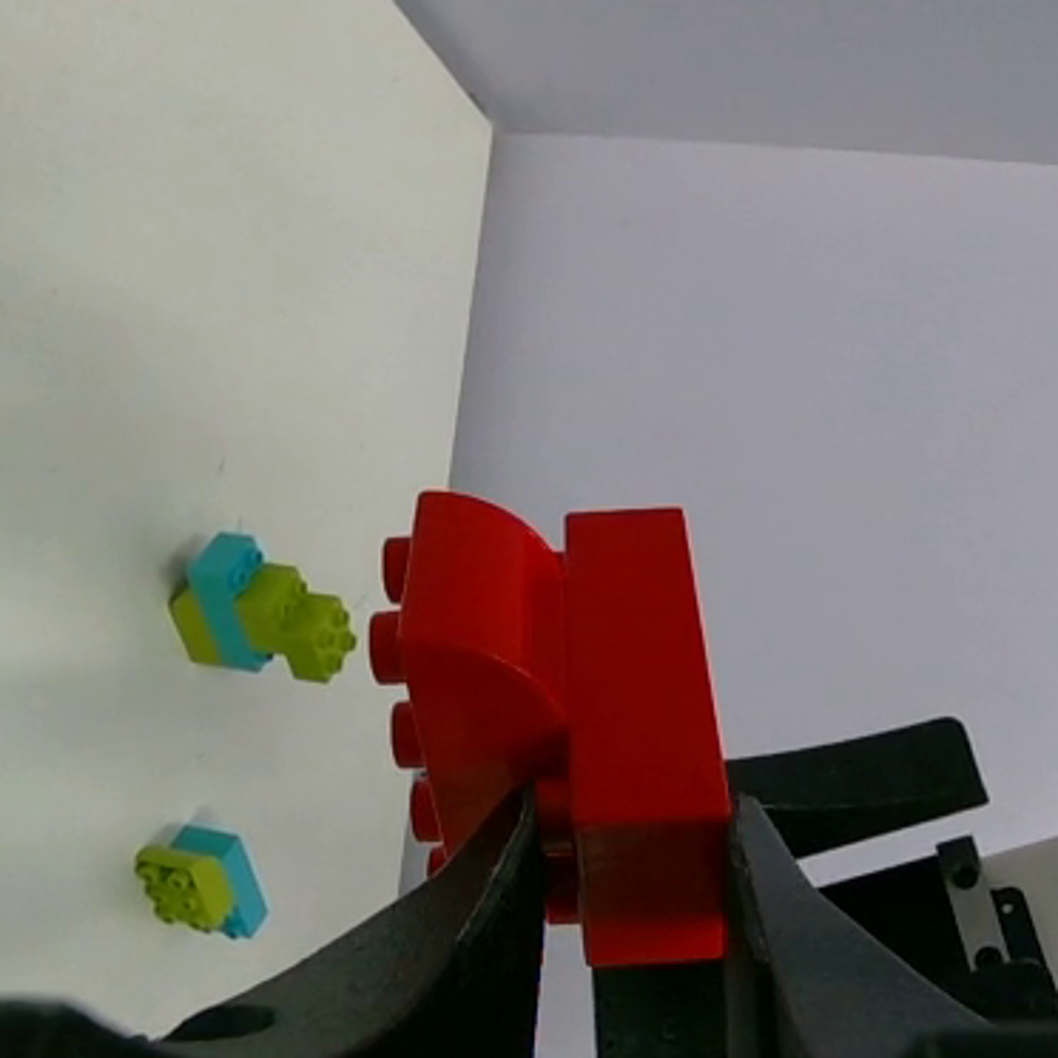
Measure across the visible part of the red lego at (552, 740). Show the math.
Actual size ≈ 6.0 cm
Edge pixels: (516, 519), (589, 959)
Apparent size = √((589 - 516)² + (959 - 519)²) = 446 px
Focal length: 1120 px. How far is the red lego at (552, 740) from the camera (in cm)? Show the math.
Depth = focal length · actual size / apparent size = 1120 · 6.0 / 446 = 15.1 cm
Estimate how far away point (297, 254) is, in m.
0.60
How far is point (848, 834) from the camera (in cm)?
24.2
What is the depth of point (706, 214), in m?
0.84
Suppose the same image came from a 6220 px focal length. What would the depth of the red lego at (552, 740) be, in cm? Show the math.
Depth = focal length · actual size / apparent size = 6220 · 6.0 / 446 = 83.7 cm
